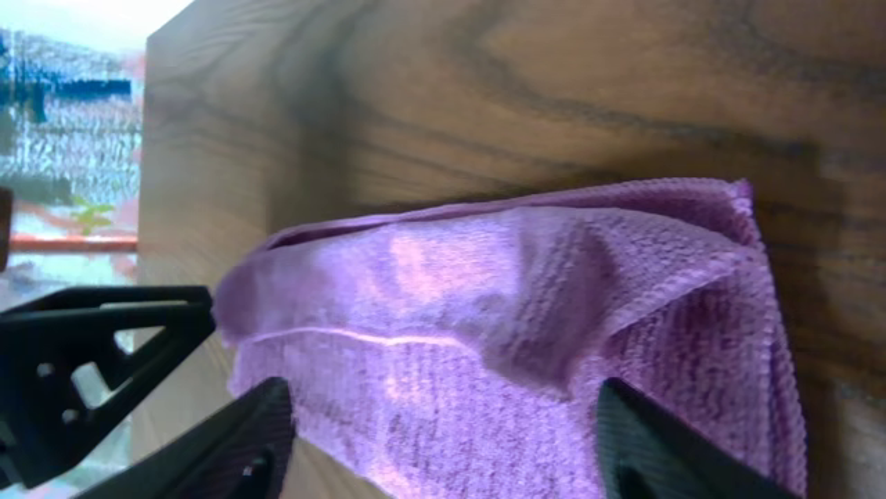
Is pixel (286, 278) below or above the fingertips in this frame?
Pixel (286, 278) appears above the fingertips in the frame.
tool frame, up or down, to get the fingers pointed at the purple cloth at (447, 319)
It's down in the gripper's frame.
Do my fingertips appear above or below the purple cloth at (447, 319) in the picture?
In the picture, the fingertips are below the purple cloth at (447, 319).
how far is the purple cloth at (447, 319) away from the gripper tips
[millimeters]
Distance is 68 mm.
